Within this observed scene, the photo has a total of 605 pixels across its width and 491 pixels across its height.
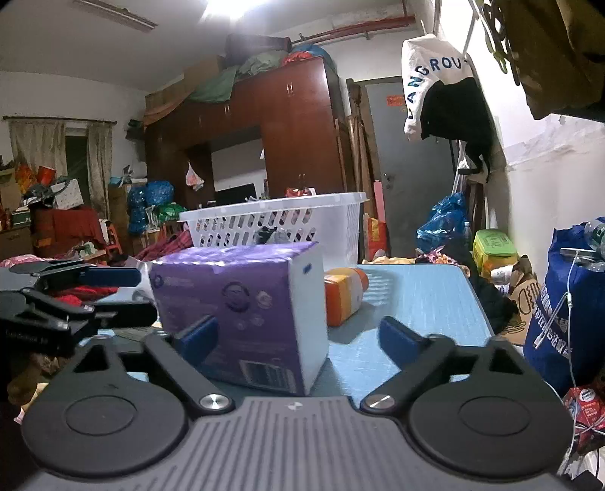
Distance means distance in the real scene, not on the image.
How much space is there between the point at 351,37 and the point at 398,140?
1462 millimetres

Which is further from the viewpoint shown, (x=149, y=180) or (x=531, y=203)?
(x=149, y=180)

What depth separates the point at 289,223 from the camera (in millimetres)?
352

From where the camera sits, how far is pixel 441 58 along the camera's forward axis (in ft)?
3.520

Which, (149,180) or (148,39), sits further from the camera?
(149,180)

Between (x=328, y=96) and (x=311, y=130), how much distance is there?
0.383 m

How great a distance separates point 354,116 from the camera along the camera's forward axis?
8.976 feet

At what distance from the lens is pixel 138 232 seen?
308.7 cm

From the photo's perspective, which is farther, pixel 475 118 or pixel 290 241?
pixel 475 118

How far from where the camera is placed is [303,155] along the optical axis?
8.443ft

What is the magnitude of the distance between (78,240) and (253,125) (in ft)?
7.585

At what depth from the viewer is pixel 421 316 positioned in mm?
262

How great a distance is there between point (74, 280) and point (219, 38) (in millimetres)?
3776

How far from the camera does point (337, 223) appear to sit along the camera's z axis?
343mm

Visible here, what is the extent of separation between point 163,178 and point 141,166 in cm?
64.8

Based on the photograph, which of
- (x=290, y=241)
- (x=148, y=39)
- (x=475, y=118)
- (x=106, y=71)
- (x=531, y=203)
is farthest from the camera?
(x=106, y=71)

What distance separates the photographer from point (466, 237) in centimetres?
141.3

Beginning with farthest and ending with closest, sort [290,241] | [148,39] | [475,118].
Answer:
[148,39]
[475,118]
[290,241]

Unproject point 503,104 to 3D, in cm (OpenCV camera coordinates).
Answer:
(84.6, -61.6, 81.8)

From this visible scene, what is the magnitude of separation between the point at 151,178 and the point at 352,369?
3.979 metres

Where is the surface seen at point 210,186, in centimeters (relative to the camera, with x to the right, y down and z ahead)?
(-117.6, -87.5, 350.9)

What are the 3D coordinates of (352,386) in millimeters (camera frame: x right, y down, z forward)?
(36, 92, 176)

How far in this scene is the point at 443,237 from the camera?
4.717 ft
